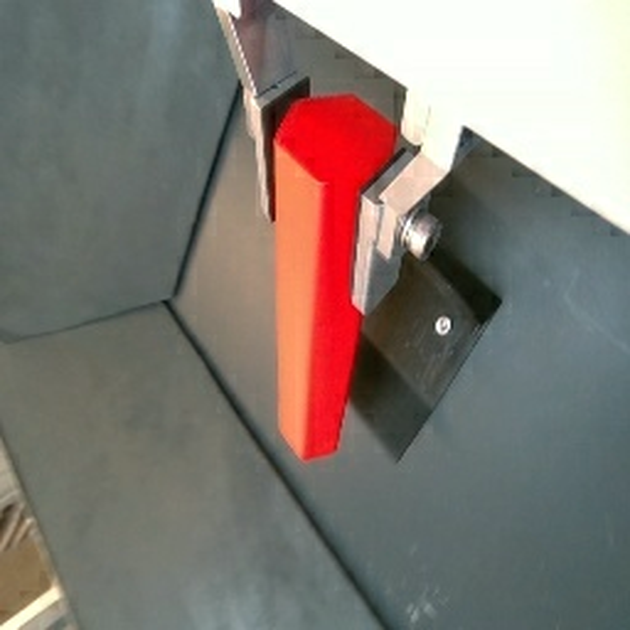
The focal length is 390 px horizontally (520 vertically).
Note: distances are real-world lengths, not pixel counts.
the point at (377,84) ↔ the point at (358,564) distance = 307mm.
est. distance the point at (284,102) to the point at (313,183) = 32mm.
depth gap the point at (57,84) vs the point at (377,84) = 60mm.
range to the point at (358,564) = 348mm.
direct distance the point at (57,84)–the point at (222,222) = 173mm.
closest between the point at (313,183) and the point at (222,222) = The point at (313,183).
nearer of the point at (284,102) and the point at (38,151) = The point at (284,102).
